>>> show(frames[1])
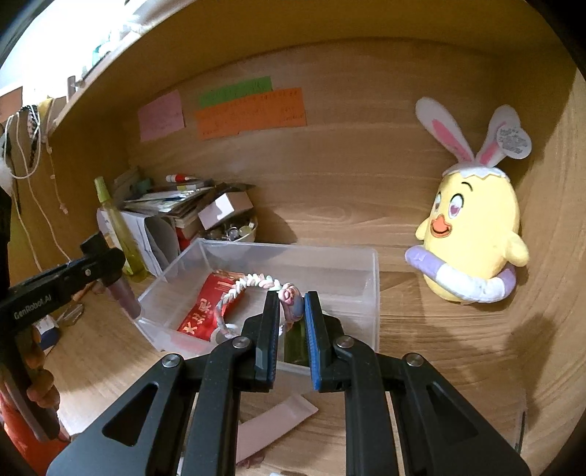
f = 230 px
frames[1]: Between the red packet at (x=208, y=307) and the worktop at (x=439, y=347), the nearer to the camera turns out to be the worktop.
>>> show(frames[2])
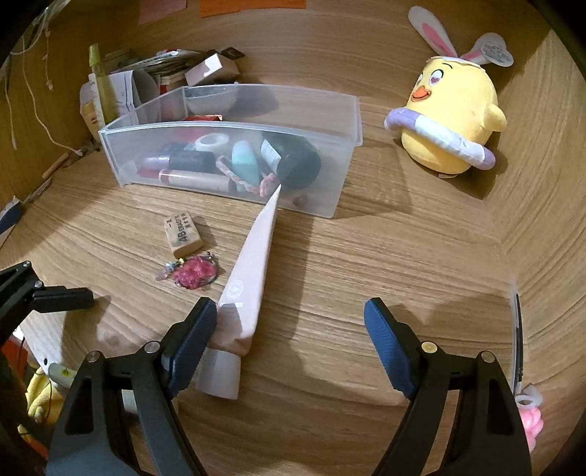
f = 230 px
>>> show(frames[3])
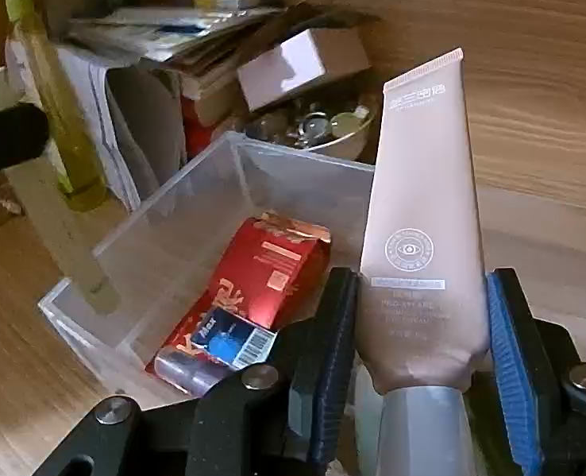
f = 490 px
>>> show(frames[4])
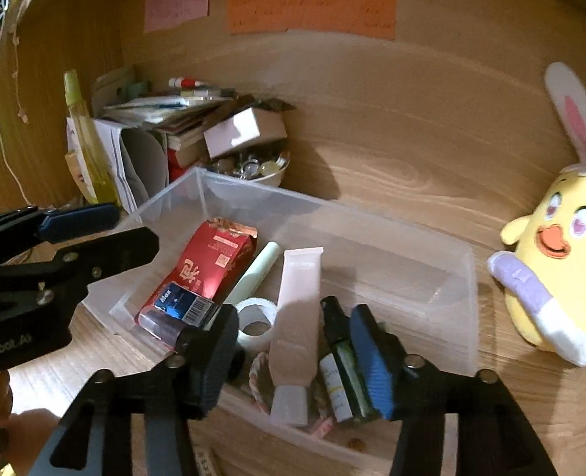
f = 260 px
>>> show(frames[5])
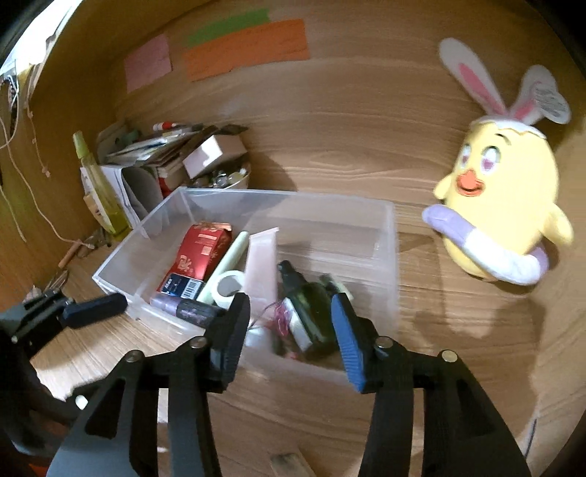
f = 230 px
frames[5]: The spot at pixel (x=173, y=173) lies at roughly 30.4 cm from the camera.
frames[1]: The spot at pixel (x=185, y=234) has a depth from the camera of 36.8 cm.
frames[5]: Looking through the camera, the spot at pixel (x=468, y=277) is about 19.9 cm away.
